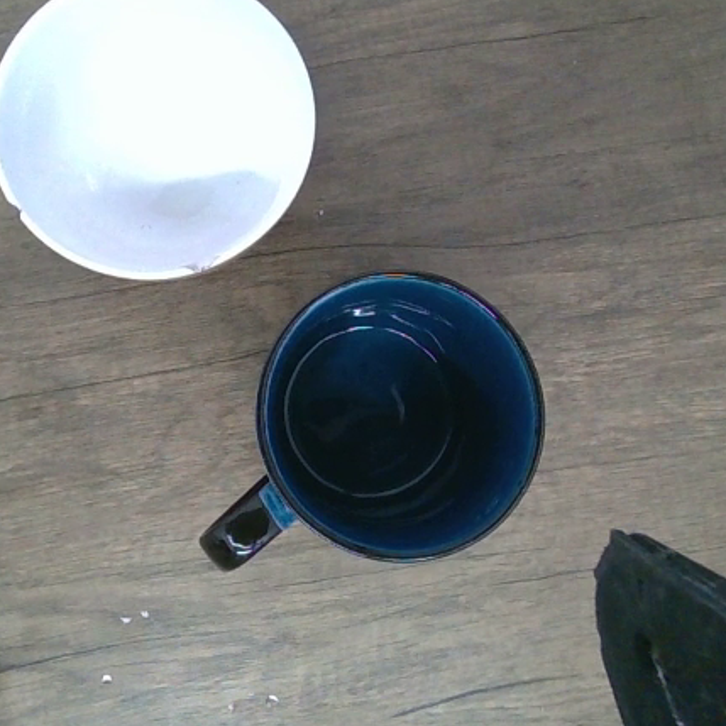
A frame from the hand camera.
What is the remaining forward travel for the fingers to reach the glossy dark blue ceramic mug?
=> 6.7 in
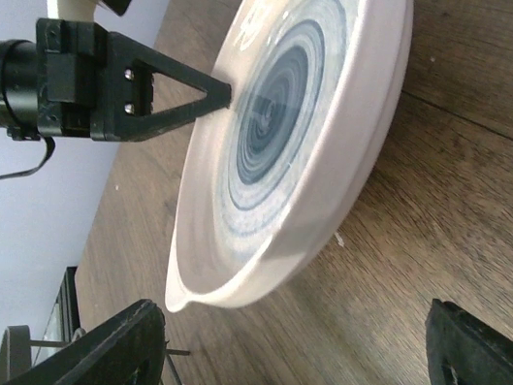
What is the remaining forward travel for the fingers to reach the white plate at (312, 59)?
=> 4.0 in
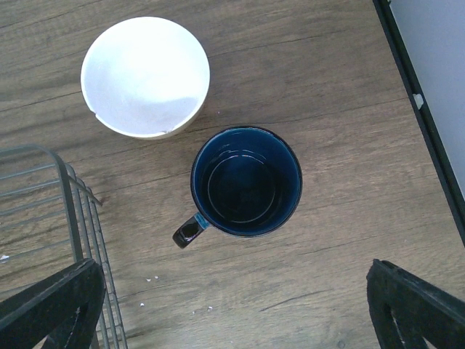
What is the remaining forward travel for the fingers to reach the dark blue mug?
=> 8.0 in
